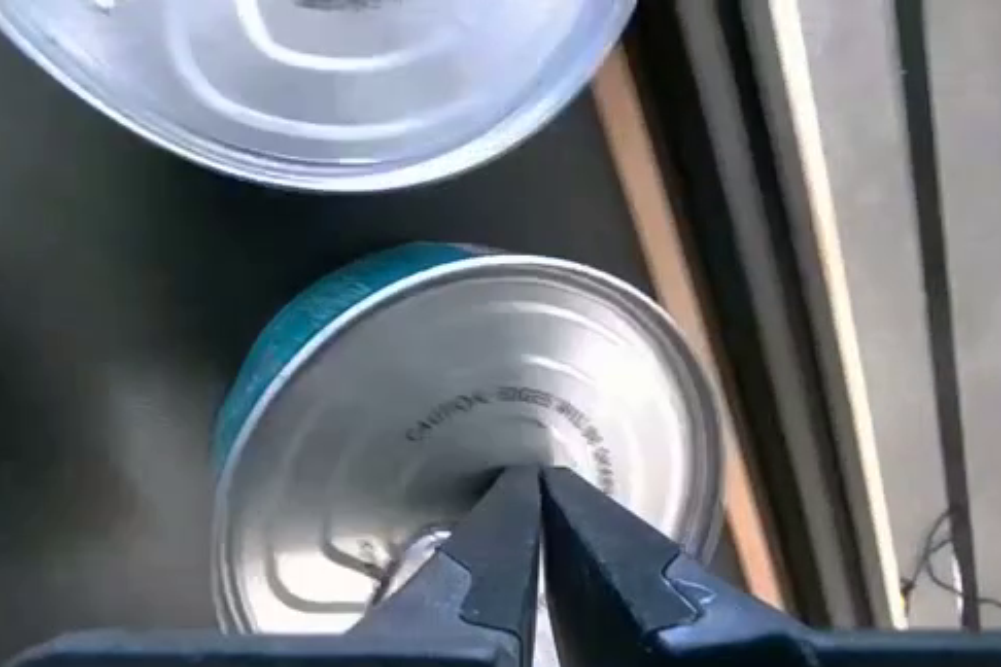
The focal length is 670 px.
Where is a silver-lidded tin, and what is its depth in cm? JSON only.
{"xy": [464, 361], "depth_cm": 10.1}
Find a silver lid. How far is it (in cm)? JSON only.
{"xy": [314, 93], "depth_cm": 8.9}
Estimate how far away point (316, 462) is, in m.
0.099
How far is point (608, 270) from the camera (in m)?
0.133
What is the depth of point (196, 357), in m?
0.111
